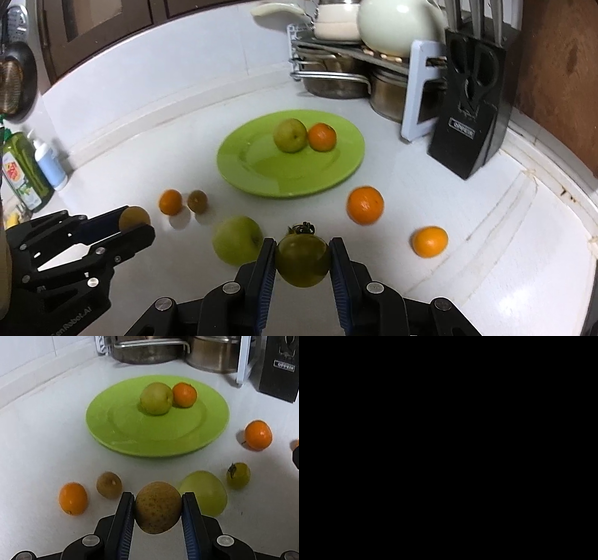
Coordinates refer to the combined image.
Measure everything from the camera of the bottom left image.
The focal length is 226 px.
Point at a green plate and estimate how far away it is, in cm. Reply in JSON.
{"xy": [116, 427], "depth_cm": 32.9}
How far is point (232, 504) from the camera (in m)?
0.23
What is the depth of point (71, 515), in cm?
22.4
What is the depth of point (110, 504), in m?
0.23
